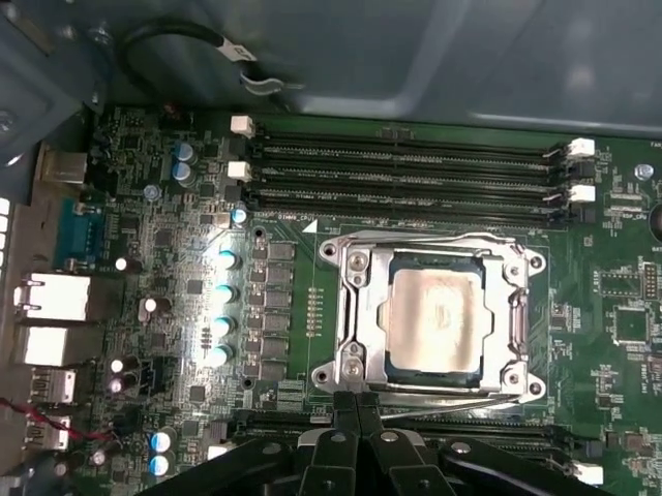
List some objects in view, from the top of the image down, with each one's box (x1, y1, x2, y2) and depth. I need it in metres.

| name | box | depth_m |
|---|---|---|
| black cable | [117, 19, 266, 113] | 0.132 |
| green motherboard | [56, 107, 662, 496] | 0.180 |
| black memory slot | [259, 132, 559, 164] | 0.186 |
| blue silver capacitor | [174, 142, 198, 164] | 0.179 |
| black memory slot | [251, 155, 554, 187] | 0.185 |
| blue silver capacitor | [172, 161, 197, 187] | 0.178 |
| black memory slot | [250, 176, 548, 209] | 0.187 |
| black memory slot | [248, 185, 558, 217] | 0.188 |
| black memory slot | [250, 195, 566, 228] | 0.184 |
| blue silver capacitor | [231, 203, 248, 226] | 0.177 |
| silver CPU processor | [311, 230, 546, 407] | 0.174 |
| blue silver capacitor | [218, 249, 240, 270] | 0.175 |
| blue silver capacitor | [215, 284, 238, 304] | 0.173 |
| blue silver capacitor | [210, 316, 236, 340] | 0.172 |
| blue silver capacitor | [206, 344, 234, 368] | 0.170 |
| blue silver capacitor | [150, 427, 177, 454] | 0.166 |
| blue silver capacitor | [148, 455, 170, 477] | 0.165 |

